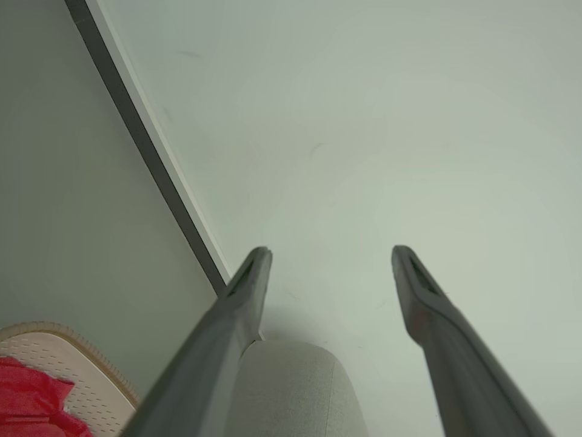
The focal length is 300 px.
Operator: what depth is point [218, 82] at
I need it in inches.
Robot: 22.8 in.
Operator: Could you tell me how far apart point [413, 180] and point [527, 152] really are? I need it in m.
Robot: 0.208 m.
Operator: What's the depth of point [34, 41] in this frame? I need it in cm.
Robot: 49.3 cm.
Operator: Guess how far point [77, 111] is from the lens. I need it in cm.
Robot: 54.9 cm.
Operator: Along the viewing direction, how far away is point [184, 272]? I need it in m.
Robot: 0.733 m.
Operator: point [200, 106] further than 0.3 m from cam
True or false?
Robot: True.
